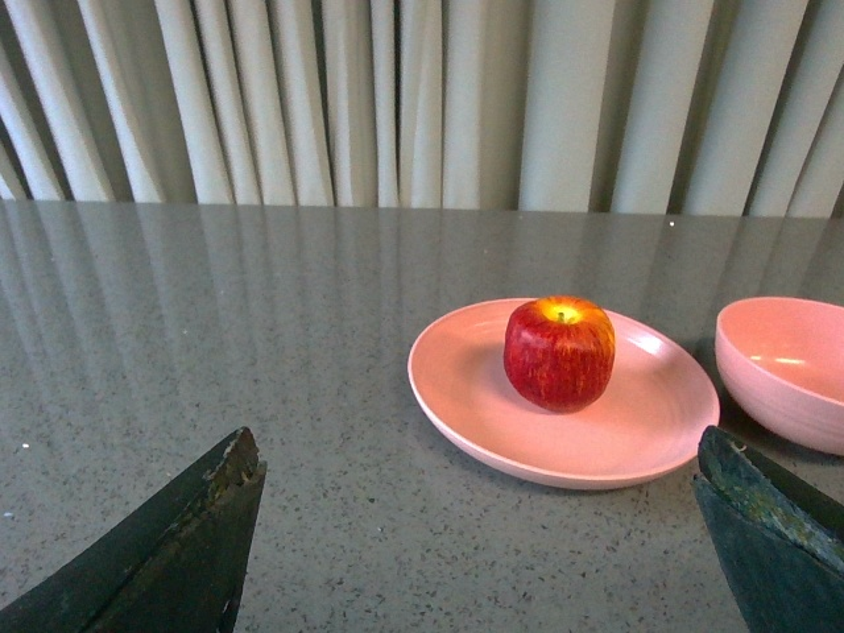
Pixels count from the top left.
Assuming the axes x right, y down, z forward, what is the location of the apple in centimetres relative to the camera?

(8.1, 0.7, 30.4)

